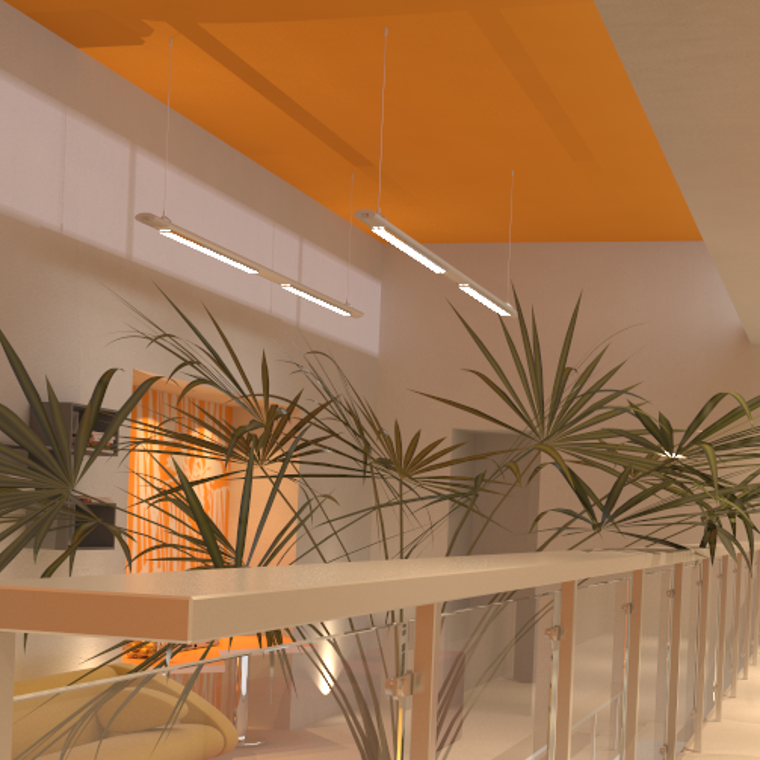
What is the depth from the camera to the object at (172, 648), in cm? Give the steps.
Edge pixels: (140, 647), (202, 649)
True size across the line of sight ≈ 43.4 cm
Apparent size = √((202 - 140)² + (649 - 647)²) = 62 px
Focal length ≈ 1340 px
Distance from the camera = focal length · true size / apparent size = 1340 · 43.4 / 62 = 938.0 cm
